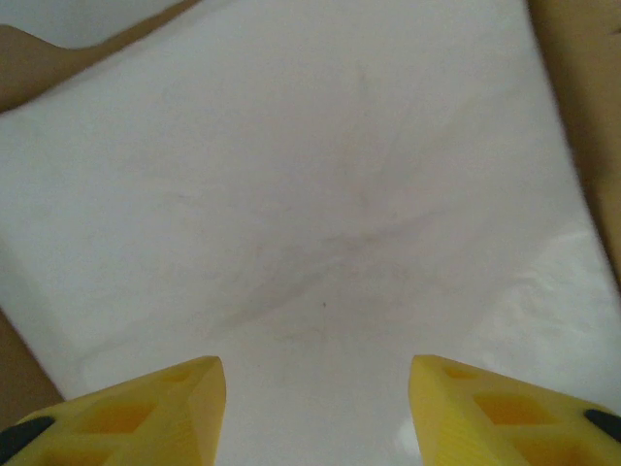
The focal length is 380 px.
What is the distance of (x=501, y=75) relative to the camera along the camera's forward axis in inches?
4.67

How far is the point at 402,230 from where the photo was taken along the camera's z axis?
0.14 metres

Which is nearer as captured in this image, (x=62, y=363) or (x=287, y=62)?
(x=287, y=62)

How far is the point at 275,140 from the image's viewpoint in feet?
0.42

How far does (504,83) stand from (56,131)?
14.8 cm

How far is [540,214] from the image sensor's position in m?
0.13

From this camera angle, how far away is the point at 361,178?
132 mm

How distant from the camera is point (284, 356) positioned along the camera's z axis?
147 millimetres

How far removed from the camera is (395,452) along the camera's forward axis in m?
0.16

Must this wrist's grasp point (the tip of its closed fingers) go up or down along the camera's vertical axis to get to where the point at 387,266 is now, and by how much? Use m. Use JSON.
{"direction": "up", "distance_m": 0.022}

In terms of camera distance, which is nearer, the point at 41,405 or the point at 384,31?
the point at 384,31

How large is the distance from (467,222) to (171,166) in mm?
106

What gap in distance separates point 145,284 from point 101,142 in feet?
0.17

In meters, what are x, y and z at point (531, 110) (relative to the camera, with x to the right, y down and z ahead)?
(0.071, -0.040, 0.122)

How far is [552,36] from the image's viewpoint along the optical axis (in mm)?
116

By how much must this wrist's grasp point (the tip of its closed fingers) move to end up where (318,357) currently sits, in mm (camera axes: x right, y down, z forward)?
(1, 13, 54)

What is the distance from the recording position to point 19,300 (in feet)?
0.45

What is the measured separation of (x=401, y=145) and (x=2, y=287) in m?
0.15

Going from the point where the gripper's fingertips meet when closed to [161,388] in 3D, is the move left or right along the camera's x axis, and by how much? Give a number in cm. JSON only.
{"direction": "left", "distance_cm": 3.1}

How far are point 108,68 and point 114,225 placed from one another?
0.175 ft

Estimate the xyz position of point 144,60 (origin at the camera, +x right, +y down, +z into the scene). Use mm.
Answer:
(-55, -57, 125)

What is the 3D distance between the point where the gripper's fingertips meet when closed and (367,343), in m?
0.06

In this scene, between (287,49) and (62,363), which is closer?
(287,49)

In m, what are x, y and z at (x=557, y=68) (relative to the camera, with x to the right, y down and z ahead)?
(0.078, -0.052, 0.120)

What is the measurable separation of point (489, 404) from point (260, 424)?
109mm
